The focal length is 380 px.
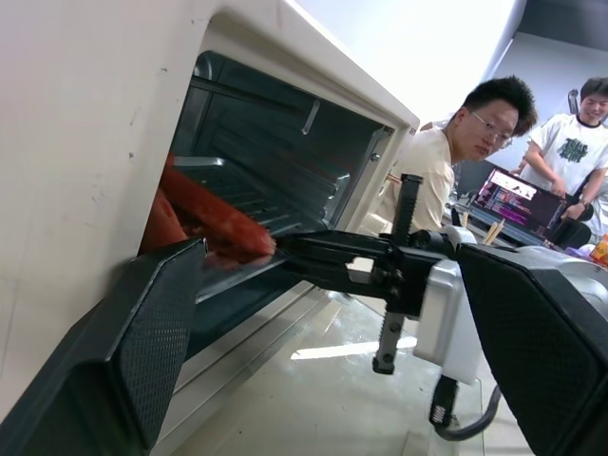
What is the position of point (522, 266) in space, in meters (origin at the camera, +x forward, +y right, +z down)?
(0.077, 0.046, 0.008)

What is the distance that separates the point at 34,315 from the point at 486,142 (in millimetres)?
1164

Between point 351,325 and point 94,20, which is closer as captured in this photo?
point 94,20

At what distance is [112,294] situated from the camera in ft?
0.236

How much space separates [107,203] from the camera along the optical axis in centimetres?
8.2

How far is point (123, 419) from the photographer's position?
0.206 feet

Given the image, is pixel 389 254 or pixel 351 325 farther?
pixel 351 325

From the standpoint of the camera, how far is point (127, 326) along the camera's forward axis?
6.2 cm

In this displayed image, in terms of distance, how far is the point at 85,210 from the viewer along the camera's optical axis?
0.267 ft

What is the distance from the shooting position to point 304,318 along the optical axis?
13.42 inches

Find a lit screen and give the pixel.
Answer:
(517, 196)

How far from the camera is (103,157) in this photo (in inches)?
3.12

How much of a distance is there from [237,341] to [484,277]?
0.697 feet

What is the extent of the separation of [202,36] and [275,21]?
27mm

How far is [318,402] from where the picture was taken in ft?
0.856

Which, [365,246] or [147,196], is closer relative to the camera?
[147,196]

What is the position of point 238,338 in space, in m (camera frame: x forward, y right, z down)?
(0.270, -0.046, 0.079)

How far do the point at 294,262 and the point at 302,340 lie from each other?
0.097m
